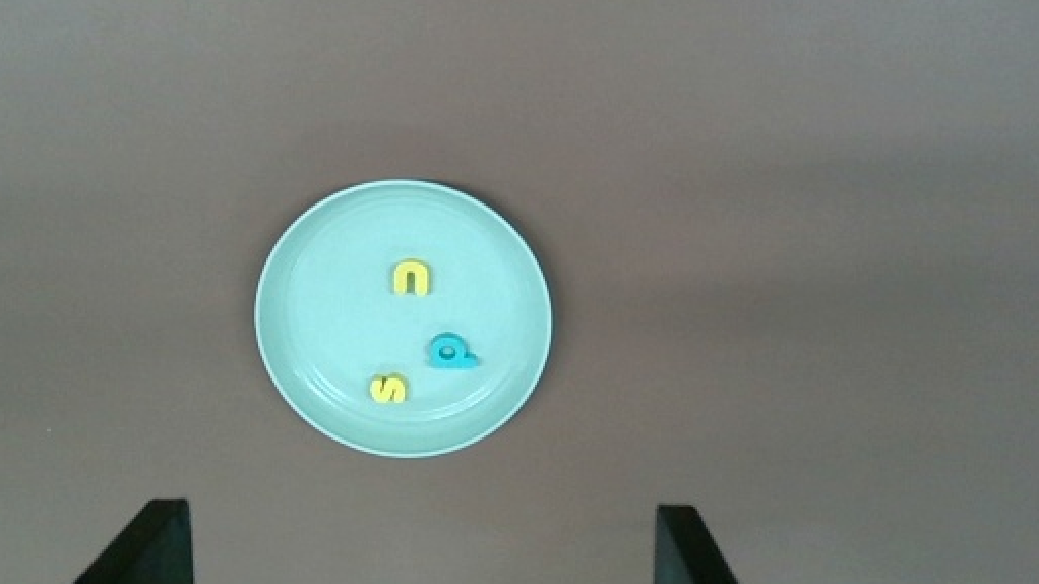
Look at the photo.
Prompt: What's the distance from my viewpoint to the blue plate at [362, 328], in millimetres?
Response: 549 millimetres

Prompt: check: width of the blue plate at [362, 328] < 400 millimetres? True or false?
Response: True

